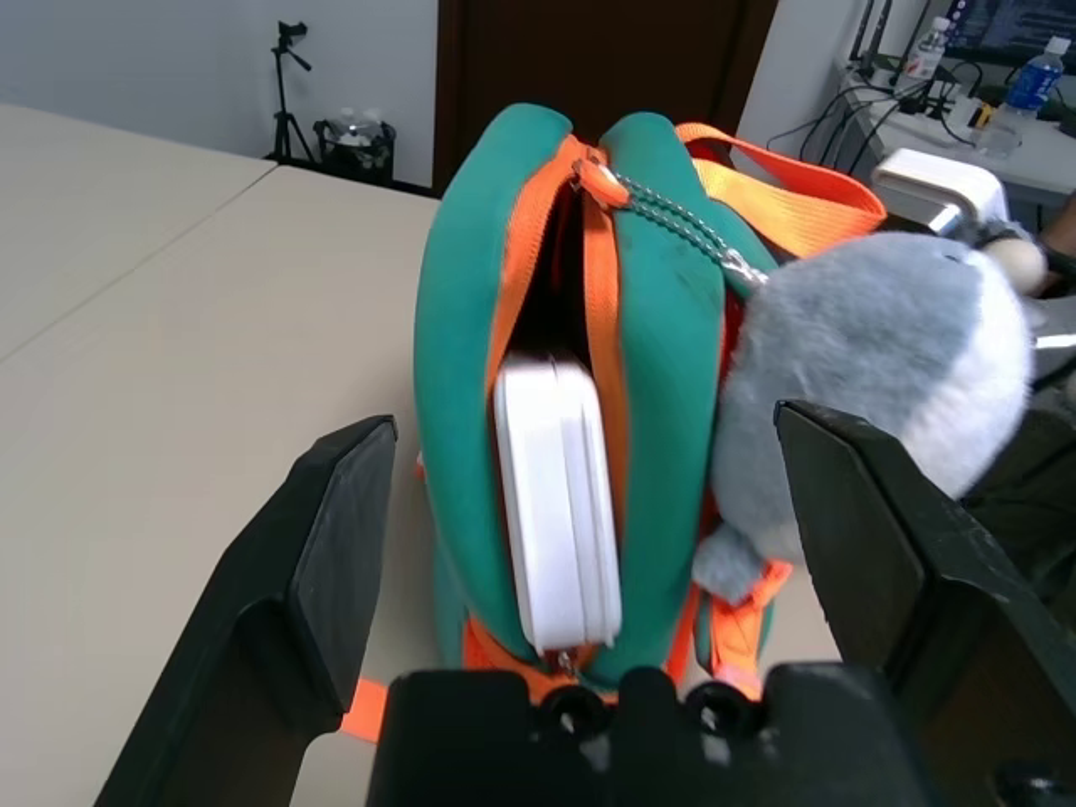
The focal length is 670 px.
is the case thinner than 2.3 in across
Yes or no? Yes.
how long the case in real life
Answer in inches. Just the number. 3.2
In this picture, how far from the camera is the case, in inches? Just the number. 7.1
